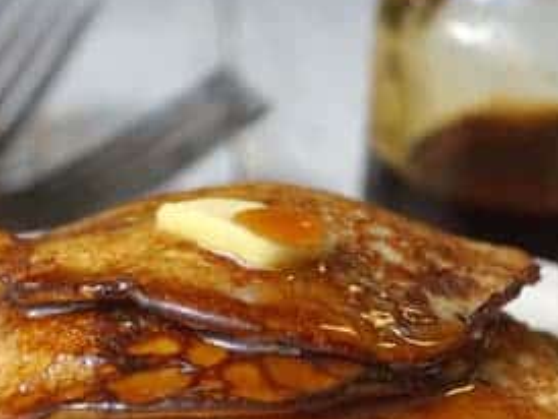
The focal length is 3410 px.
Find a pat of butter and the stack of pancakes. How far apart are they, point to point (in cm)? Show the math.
Pat of butter: pixel (239, 232), depth ≈ 62.3 cm
Stack of pancakes: pixel (253, 397), depth ≈ 59.6 cm
Difference in the image plane ≈ 3.0 cm
Depth difference = 62.3 − 59.6 = 2.7 cm
Straight-line distance = √(difference in the image plane² + depth difference²) = √(3.0² + 2.7²) = 4.0 cm
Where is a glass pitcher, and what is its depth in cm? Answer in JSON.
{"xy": [550, 23], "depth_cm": 83.0}
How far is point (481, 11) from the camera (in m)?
0.827
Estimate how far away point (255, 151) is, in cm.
94.2
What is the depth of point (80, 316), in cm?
62.1
